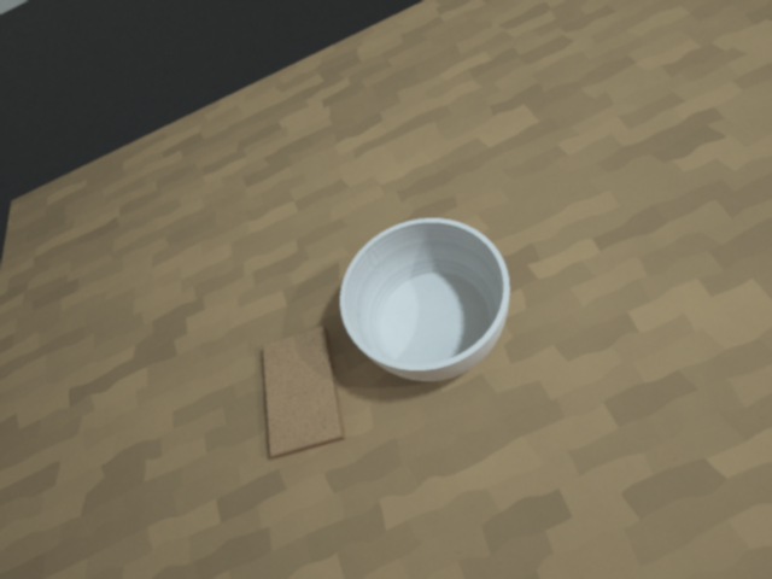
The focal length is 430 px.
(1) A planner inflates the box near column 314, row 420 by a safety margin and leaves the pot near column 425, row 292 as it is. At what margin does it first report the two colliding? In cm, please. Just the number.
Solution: 3.1
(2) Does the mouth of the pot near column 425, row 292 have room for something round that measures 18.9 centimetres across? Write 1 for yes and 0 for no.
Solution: 0
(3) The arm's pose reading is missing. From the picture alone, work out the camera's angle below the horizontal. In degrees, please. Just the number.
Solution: 59
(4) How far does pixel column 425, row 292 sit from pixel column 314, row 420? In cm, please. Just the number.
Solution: 11.9
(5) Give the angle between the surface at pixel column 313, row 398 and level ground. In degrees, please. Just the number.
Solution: 0
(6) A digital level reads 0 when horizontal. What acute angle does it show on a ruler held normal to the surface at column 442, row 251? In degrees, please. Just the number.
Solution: 13
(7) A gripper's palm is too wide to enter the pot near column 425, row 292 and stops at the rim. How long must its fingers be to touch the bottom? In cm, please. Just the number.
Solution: 5.0
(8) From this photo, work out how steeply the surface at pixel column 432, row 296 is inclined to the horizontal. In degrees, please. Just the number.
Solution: 0
